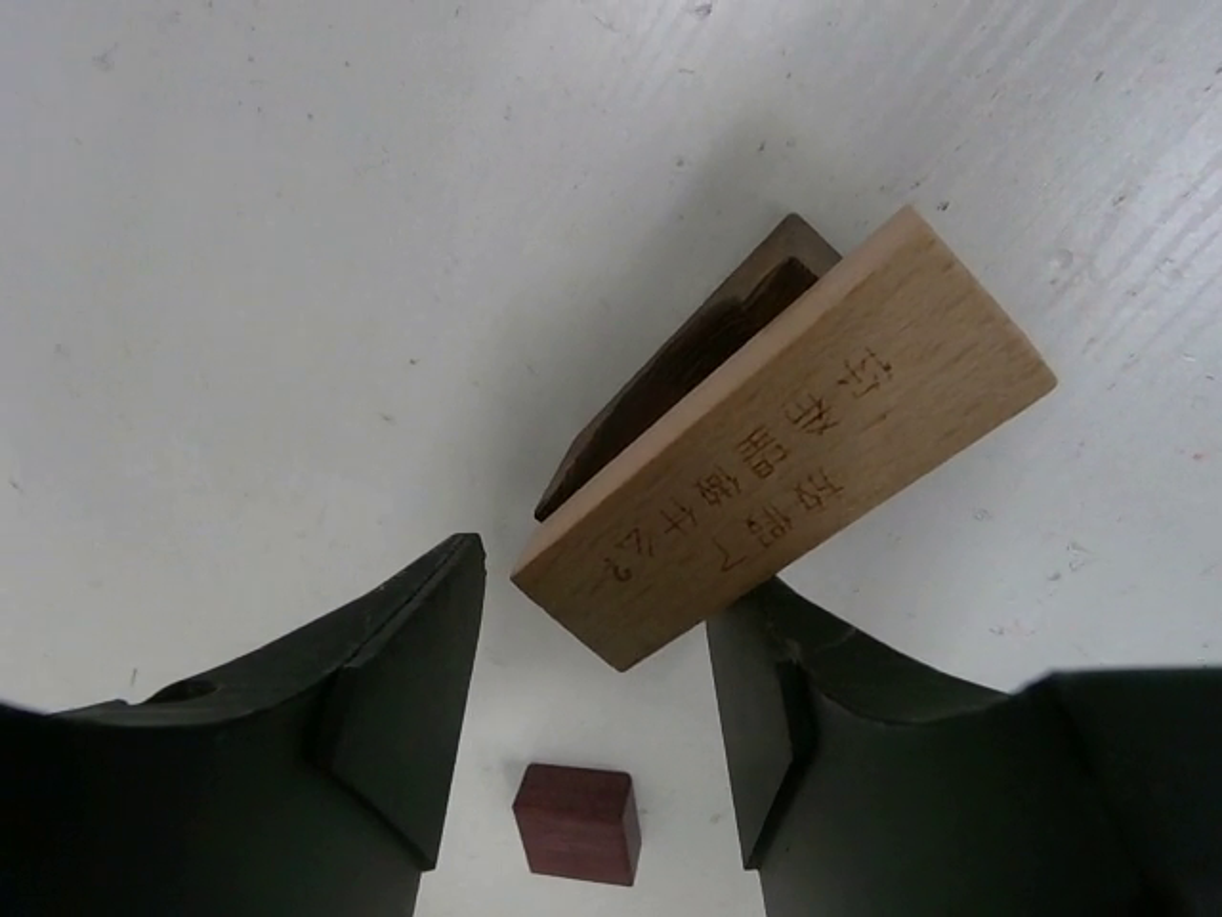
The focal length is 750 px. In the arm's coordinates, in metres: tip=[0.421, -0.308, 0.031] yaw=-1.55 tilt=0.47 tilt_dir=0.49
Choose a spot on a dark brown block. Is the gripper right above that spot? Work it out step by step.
Dark brown block: pixel (575, 812)
Spot straight below the gripper: (600, 523)
Error right in the image ≈ -0.007 m
Error up in the image ≈ -0.082 m
Image right, in the arm's axes = (cos(yaw), sin(yaw)) = (cos(-1.55), sin(-1.55)) = (0.021, -1.000)
Image up, in the arm's axes = (-sin(yaw), cos(yaw)) = (1.000, 0.021)
Move = error right × image right + error up × image up = -0.007 × (0.021, -1.000) + (-0.082) × (1.000, 0.021) = (-0.082, 0.005) m
New position = tip + move = (0.421, -0.308) + (-0.082, 0.005) = (0.339, -0.303) m
Length of the move = √((-0.082)² + 0.005²) = 0.082 m
Lined up (within 0.02 m)? 0.082 ≥ 0.02, so no
